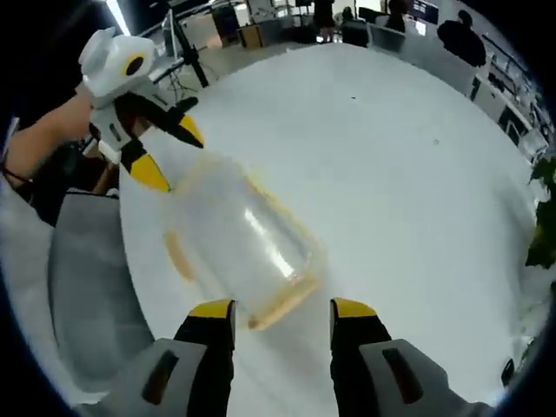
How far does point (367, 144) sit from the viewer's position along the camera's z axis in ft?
0.900

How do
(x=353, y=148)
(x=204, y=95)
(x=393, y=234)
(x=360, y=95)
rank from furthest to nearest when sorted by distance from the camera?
(x=204, y=95), (x=360, y=95), (x=353, y=148), (x=393, y=234)

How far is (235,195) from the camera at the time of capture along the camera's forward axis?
0.272 metres

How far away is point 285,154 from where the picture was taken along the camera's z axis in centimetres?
29.1

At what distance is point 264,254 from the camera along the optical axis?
0.224 metres

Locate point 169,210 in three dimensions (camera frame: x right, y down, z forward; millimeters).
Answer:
(-196, -6, 287)

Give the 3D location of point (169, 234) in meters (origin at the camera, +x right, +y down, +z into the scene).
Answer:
(-0.181, 0.034, 0.264)

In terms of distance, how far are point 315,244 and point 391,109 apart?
1.173 feet

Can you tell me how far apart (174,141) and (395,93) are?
1.988 feet

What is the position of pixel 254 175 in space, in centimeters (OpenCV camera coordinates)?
(-3.9, -6.0, 28.2)

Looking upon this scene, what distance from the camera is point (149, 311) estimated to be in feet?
0.686

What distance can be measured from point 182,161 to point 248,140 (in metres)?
0.151

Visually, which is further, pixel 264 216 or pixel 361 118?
pixel 361 118

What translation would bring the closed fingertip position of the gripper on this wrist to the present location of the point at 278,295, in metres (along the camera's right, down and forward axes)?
(-0.013, 0.039, 0.071)

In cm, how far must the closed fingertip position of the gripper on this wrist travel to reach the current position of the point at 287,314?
8.4

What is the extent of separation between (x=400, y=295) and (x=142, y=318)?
0.389 metres

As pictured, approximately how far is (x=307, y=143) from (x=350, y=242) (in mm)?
180

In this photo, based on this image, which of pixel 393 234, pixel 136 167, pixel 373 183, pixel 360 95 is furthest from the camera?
pixel 360 95

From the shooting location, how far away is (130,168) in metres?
0.134

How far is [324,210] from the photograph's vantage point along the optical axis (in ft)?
0.773

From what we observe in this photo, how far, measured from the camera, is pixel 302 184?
0.851 ft

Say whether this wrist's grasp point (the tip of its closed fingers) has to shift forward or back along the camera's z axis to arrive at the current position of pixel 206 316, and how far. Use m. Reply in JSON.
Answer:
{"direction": "back", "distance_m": 0.046}

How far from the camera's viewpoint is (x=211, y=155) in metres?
0.327

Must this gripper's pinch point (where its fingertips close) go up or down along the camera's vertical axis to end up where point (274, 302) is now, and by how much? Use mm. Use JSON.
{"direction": "down", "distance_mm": 47}

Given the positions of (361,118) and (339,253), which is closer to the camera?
(339,253)

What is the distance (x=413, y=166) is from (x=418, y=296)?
0.204m

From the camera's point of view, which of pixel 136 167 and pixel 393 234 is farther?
pixel 393 234
